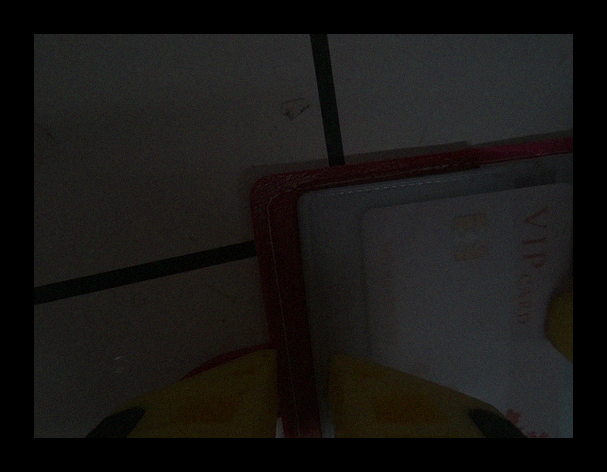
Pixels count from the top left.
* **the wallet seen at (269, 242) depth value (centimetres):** 9
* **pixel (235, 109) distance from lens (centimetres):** 8
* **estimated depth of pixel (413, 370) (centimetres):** 10
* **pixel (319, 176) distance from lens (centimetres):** 9
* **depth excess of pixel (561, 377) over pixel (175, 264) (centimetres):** 2
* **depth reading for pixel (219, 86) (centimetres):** 8
